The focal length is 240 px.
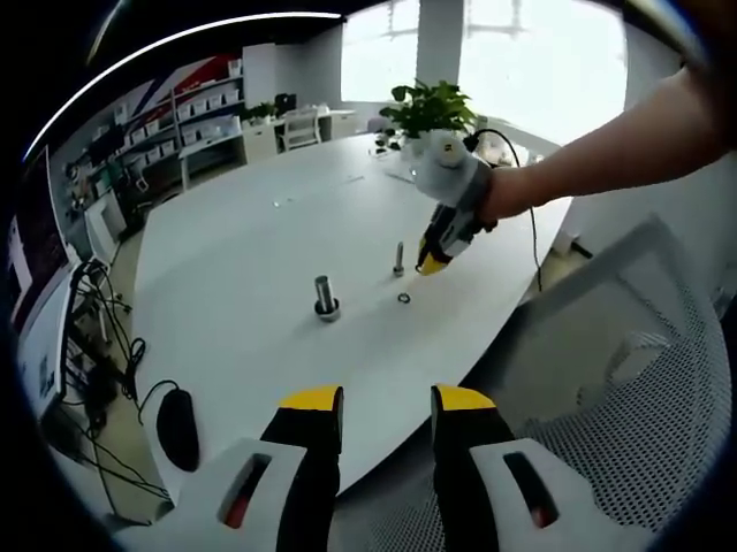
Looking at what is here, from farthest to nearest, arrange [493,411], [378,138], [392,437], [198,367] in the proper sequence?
[378,138]
[198,367]
[392,437]
[493,411]

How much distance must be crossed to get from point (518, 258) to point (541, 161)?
0.277 metres

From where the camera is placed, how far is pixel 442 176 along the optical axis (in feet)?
0.738

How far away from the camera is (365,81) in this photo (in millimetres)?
3110

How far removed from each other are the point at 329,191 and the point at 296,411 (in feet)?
2.110

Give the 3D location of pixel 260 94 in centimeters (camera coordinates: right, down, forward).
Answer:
(-270.9, -406.9, 376.3)

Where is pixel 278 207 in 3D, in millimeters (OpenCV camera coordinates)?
(-273, -183, 579)

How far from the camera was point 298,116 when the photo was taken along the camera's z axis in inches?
100.62

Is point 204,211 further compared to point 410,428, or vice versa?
point 204,211

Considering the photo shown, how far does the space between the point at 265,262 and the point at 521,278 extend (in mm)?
481

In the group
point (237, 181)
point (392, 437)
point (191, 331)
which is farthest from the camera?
point (237, 181)

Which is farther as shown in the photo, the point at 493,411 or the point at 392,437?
the point at 392,437

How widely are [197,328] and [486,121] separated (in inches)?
54.86

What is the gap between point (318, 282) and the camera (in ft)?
0.963

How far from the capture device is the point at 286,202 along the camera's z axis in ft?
1.953

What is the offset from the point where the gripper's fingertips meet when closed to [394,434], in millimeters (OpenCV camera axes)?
(16, 119, 98)

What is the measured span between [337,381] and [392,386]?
0.064 meters

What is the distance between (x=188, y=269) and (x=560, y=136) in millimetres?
2797

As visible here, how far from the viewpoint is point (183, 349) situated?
0.885 feet

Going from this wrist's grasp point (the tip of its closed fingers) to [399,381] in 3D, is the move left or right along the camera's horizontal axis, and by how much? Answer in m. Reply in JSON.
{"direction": "right", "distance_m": 0.022}

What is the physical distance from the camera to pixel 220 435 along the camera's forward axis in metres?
0.194

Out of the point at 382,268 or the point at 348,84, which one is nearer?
the point at 382,268

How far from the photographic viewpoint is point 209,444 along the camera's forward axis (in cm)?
18.1

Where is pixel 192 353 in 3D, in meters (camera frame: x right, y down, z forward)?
(-0.282, 0.114, 0.267)

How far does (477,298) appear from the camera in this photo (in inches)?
14.52

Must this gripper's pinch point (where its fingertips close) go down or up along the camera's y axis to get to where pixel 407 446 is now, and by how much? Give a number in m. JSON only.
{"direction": "down", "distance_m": 0.133}

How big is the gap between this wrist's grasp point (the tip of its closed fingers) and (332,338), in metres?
0.200
